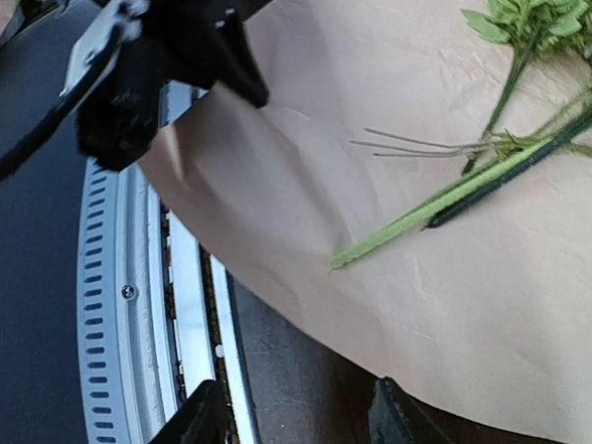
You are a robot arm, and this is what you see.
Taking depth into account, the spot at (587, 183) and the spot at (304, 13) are 30.9 cm apart.
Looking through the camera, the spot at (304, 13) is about 30.9 cm away.
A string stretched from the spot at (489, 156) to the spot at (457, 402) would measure 16.9 cm.
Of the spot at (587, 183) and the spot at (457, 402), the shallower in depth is the spot at (457, 402).
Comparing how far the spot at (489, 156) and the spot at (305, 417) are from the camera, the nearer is the spot at (305, 417).
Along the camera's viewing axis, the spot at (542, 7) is 20.6 cm out.
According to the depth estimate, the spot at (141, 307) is 21.5 cm from the camera.
